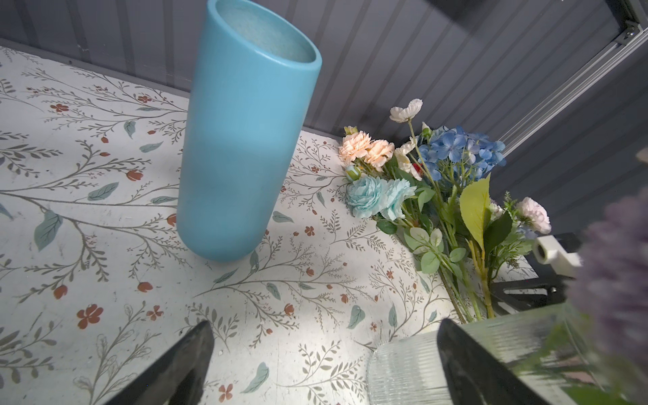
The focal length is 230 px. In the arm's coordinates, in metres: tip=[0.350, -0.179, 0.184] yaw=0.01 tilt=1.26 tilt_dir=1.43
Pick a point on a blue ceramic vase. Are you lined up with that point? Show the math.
Blue ceramic vase: at (260, 61)
Spot straight below the gripper: (245, 388)
Error right in the picture ≈ -0.056 m (measured parallel to the ground, though from here the point appears right of the landing spot)
Error up in the picture ≈ 0.106 m
Picture right, in the arm's axes = (cos(yaw), sin(yaw)) = (cos(0.01), sin(0.01)) = (1.000, 0.010)
Picture up, in the arm's axes = (-sin(yaw), cos(yaw)) = (-0.010, 1.000)
Move = error right × picture right + error up × picture up = -0.056 × (1.000, 0.010) + 0.106 × (-0.010, 1.000) = (-0.057, 0.105) m
Goal = tip + move = (0.350, -0.179) + (-0.057, 0.105) = (0.293, -0.074) m
Distance to move = √((-0.057)² + 0.105²) = 0.119 m
Lined up (within 0.02 m)? 0.119 ≥ 0.02, so no
